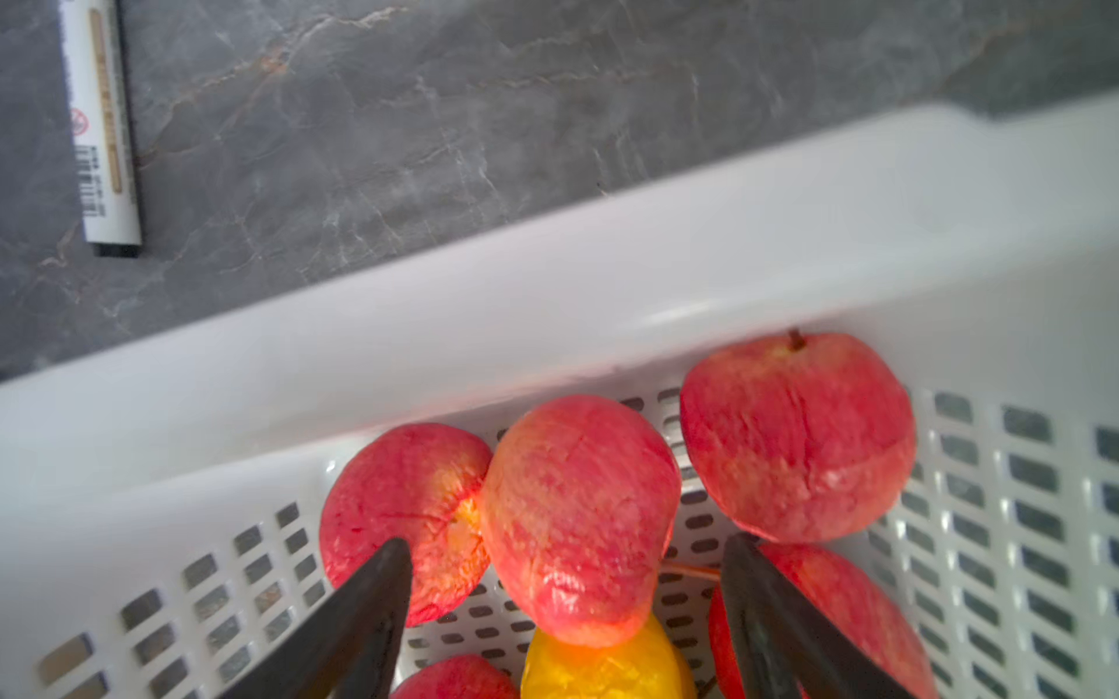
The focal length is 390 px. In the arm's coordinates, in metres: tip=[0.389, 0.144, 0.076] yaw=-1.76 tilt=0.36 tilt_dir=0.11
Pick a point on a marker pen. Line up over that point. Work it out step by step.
Marker pen: pixel (103, 120)
Spot straight below the gripper: (561, 560)
Offset right in the picture: about -0.174 m
Offset up in the picture: about 0.118 m
Picture right, in the arm's axes = (cos(yaw), sin(yaw)) = (cos(-1.76), sin(-1.76)) = (-0.188, -0.982)
Picture up, in the arm's axes = (-sin(yaw), cos(yaw)) = (0.982, -0.188)
Move = offset right * picture right + offset up * picture up = -0.174 * (-0.188, -0.982) + 0.118 * (0.982, -0.188) = (0.149, 0.149) m
New position = tip + move = (0.389, 0.144) + (0.149, 0.149) = (0.538, 0.293) m
Distance to move = sqrt(0.149^2 + 0.149^2) = 0.211 m
Lined up before moving (within 0.02 m)? 0.211 >= 0.02, so no
